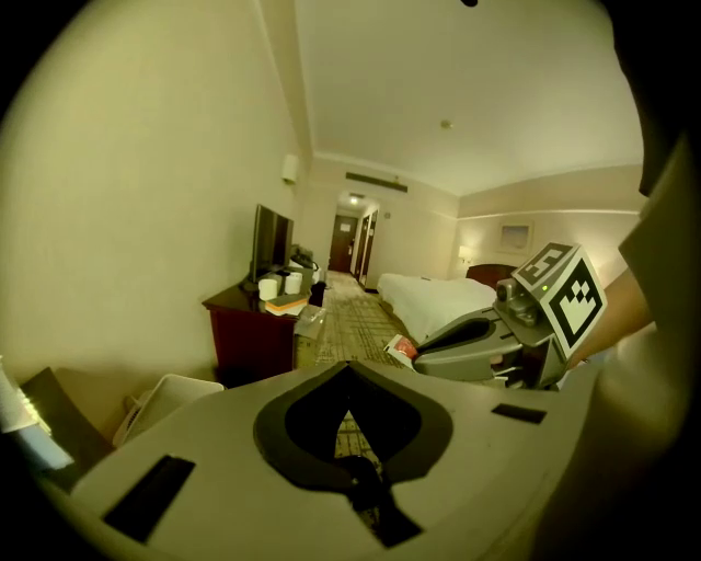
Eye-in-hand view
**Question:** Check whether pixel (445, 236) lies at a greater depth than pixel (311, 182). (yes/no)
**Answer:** Yes

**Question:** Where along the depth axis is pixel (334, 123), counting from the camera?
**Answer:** Around 204 centimetres

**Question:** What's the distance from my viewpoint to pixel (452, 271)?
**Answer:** Around 379 centimetres

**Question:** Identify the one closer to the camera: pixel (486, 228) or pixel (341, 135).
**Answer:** Pixel (341, 135)

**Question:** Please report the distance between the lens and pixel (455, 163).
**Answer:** Around 246 centimetres

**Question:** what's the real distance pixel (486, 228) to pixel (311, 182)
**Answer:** Around 393 centimetres

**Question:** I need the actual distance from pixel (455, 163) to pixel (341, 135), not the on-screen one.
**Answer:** Around 218 centimetres

